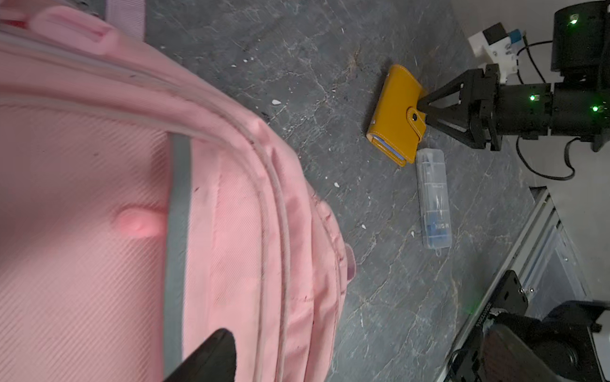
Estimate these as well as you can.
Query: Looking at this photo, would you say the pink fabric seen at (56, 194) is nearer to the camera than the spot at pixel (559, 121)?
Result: Yes.
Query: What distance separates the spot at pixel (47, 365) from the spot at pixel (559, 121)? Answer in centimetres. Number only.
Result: 42.6
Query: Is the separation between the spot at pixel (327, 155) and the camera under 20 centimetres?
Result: No.
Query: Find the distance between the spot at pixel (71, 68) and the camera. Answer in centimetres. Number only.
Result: 17.9
